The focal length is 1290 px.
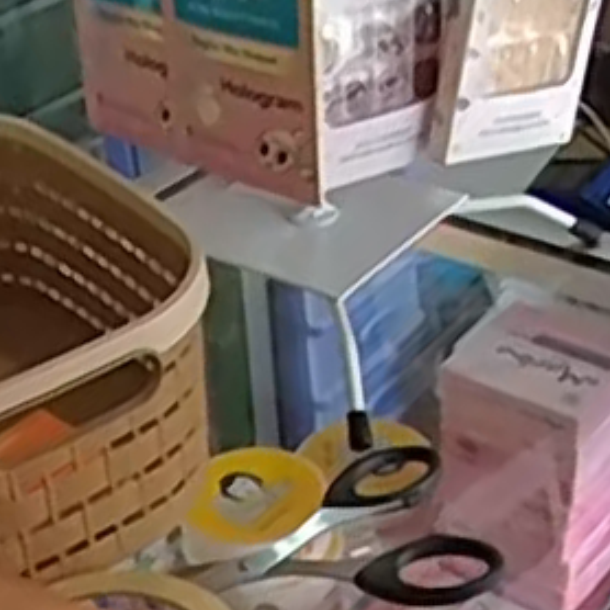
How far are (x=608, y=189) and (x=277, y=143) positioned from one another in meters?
0.66

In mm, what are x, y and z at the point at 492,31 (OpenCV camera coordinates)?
(71, -104, 497)

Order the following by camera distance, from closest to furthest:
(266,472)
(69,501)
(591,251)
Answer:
(69,501) < (591,251) < (266,472)

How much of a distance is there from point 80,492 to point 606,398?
298 millimetres

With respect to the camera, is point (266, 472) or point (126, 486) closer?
point (126, 486)

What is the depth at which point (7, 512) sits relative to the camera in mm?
410

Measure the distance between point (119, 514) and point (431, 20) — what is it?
22.0cm

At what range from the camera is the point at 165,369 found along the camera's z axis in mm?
427

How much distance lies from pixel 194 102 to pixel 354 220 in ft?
0.37

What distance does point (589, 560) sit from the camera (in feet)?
2.18

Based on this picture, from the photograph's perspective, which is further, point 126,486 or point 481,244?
point 481,244

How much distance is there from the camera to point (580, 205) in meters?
1.09

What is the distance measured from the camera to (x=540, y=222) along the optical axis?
624 mm

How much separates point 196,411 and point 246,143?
11.3 centimetres

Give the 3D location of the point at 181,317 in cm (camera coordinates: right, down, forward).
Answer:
(-4.1, 0.4, 42.8)

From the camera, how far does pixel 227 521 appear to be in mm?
684

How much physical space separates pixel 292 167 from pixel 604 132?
0.85 m

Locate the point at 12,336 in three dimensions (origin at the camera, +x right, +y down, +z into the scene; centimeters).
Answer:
(-14.1, 1.5, 61.5)

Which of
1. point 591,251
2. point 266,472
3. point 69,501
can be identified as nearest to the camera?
point 69,501

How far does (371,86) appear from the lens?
0.50 metres

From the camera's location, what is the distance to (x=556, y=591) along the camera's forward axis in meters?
0.66

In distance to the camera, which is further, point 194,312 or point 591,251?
point 591,251

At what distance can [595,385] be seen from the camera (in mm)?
622
